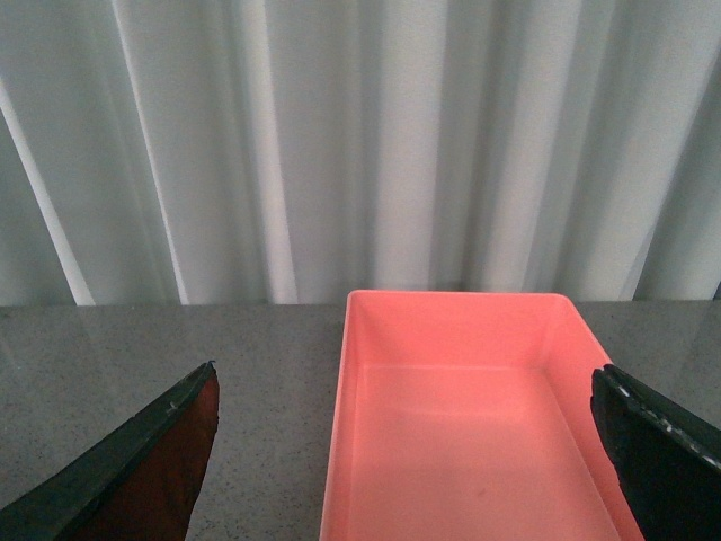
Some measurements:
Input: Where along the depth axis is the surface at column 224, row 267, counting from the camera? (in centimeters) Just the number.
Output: 66.6
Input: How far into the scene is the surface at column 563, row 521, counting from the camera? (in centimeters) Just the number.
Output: 37.5
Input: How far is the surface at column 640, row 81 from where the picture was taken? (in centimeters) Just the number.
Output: 52.3
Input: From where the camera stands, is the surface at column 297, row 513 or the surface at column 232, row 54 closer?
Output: surface at column 297, row 513
